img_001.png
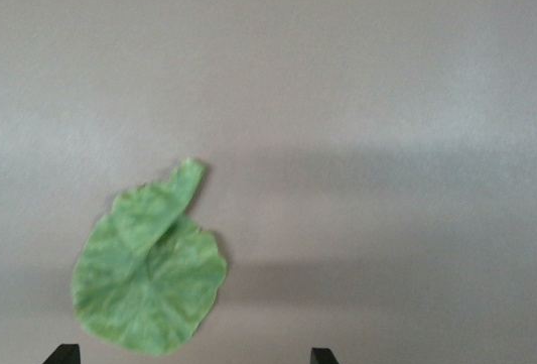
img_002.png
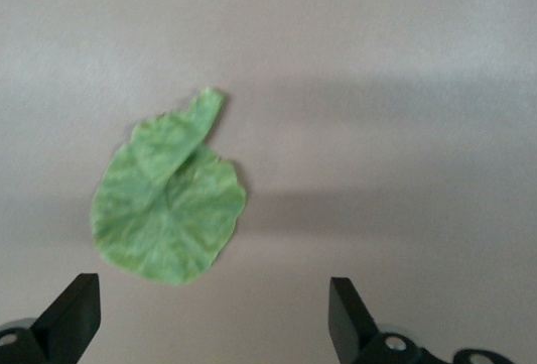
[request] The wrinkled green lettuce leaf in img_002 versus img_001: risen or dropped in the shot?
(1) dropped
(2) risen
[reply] 2
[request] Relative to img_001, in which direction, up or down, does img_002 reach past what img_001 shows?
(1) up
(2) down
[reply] 2
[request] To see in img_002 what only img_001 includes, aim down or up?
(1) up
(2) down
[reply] 1
